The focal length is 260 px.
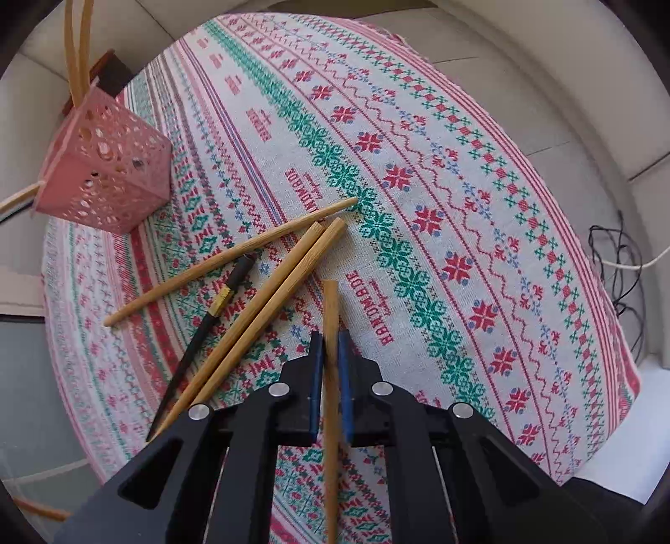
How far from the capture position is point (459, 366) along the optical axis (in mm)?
114

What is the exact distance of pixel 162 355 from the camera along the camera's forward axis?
0.497ft

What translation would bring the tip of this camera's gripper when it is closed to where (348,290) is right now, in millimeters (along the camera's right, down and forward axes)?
(8, -30, 0)

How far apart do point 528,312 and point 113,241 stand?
322 mm

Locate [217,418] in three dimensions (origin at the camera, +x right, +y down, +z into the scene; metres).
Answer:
(-0.036, 0.045, 0.066)

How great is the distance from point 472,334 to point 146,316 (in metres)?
0.215

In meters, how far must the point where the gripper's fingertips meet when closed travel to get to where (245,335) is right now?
0.047

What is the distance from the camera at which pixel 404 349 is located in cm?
12.1

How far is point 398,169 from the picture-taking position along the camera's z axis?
129 mm

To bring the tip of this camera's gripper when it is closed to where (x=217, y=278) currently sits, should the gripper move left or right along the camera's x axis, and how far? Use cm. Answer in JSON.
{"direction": "left", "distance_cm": 6.9}

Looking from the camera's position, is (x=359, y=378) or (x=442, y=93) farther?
(x=442, y=93)

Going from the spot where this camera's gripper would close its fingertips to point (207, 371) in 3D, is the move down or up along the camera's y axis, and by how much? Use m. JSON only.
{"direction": "down", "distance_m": 0.021}

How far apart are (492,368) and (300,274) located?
0.368 feet

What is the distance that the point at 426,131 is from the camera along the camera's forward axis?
0.128 meters

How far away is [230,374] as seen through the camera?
13.8cm

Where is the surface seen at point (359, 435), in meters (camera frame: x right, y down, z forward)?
(0.008, 0.046, 0.064)

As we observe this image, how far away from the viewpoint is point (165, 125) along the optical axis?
0.590ft

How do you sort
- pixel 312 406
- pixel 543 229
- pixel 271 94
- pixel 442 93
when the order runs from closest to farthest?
pixel 312 406
pixel 543 229
pixel 442 93
pixel 271 94

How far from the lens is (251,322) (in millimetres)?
135

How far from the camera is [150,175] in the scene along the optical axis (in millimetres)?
143

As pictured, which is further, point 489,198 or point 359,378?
point 489,198

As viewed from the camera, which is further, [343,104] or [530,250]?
[343,104]

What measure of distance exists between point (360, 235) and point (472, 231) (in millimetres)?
60

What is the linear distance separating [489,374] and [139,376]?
244mm

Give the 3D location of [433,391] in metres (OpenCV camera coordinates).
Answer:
(0.052, 0.059, 0.115)

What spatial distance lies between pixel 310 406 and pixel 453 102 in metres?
0.185

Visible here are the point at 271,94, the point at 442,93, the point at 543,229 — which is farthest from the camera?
the point at 271,94
